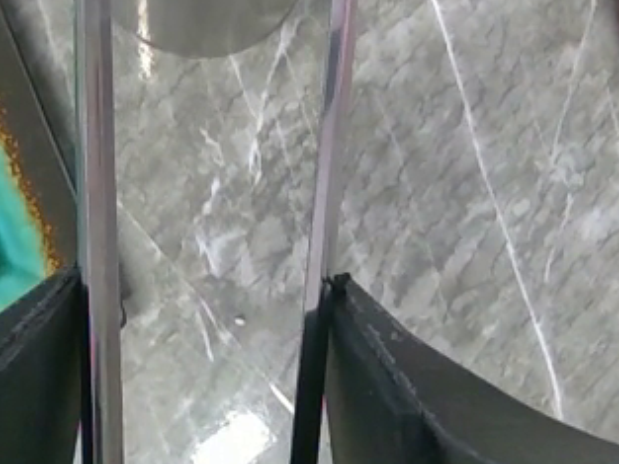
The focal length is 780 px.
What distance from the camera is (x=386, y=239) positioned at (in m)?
0.39

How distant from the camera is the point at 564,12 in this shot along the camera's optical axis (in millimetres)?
400

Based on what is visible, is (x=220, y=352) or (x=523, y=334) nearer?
(x=220, y=352)

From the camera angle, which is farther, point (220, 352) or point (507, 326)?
point (507, 326)

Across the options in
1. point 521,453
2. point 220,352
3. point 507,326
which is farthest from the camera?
point 507,326

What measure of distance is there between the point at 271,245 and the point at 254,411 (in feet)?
0.26

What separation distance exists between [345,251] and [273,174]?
0.05 meters

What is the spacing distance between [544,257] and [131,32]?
0.23 meters

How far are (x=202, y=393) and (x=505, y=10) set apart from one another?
24.2cm

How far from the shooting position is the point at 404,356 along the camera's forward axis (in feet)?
0.34

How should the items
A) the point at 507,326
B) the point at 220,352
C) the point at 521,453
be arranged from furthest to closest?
1. the point at 507,326
2. the point at 220,352
3. the point at 521,453

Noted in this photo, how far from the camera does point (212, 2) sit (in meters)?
0.27

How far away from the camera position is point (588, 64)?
1.324 feet

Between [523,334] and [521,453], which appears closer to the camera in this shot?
[521,453]

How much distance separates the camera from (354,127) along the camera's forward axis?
382 millimetres

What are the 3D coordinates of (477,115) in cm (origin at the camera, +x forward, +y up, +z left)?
(39.3, 5.9, -8.3)

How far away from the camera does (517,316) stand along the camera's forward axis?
0.40m

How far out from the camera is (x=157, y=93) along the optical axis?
36.3 cm

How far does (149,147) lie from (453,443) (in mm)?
310

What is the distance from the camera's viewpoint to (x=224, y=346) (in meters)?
0.37

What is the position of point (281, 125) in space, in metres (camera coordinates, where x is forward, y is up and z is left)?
(0.375, 0.052, 0.014)

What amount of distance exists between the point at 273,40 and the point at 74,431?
0.27 metres

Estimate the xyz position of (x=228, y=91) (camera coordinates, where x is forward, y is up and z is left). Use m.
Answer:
(0.369, 0.068, 0.039)
